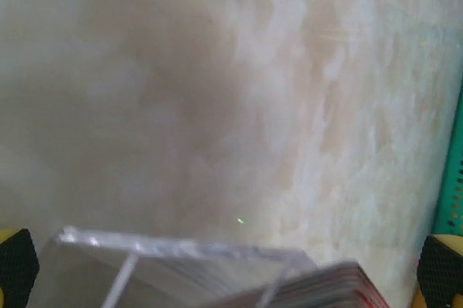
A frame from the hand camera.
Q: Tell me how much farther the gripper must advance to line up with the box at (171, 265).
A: 3.3 cm.
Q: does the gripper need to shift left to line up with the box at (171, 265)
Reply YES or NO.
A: YES.
